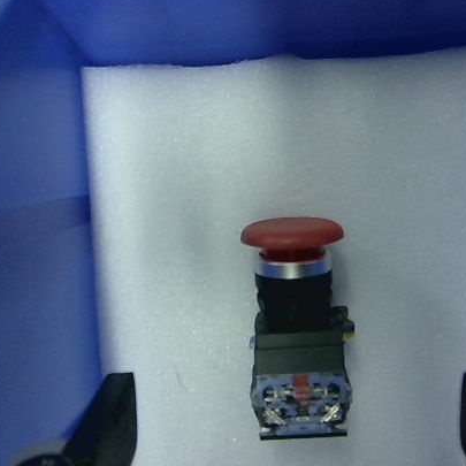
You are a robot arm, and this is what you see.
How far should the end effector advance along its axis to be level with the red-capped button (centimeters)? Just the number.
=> 3.0
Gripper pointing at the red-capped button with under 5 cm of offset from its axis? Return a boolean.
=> True
